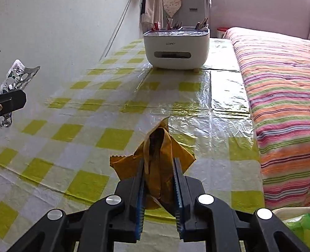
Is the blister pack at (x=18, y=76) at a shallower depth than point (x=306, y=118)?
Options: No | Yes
Yes
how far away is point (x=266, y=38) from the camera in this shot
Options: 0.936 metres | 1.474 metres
0.936 metres
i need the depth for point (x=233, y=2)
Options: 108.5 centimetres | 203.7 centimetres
203.7 centimetres
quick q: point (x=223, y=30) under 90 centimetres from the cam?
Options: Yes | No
No
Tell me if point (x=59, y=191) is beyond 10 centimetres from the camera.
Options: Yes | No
Yes
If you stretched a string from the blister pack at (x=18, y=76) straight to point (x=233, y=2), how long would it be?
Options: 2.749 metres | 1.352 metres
2.749 metres
